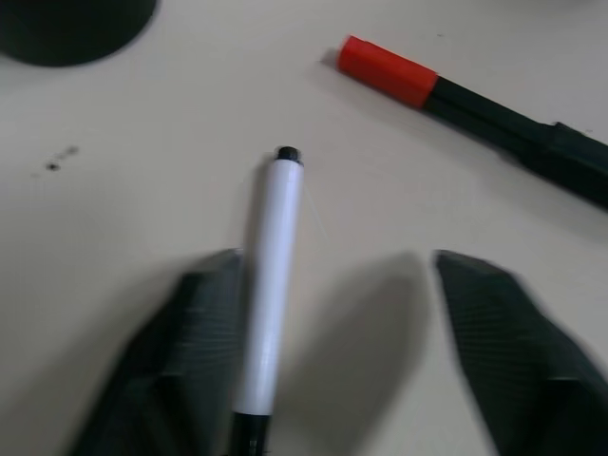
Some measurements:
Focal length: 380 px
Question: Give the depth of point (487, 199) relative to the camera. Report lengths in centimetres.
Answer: 10.8 cm.

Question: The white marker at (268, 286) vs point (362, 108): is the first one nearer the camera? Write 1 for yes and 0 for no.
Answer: 1

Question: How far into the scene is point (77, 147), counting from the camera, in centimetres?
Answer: 10.2 cm.

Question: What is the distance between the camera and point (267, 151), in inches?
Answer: 4.2 in.

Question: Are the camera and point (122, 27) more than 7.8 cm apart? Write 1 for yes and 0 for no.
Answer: 1

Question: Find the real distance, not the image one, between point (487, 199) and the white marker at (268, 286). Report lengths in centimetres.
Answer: 6.8 cm.

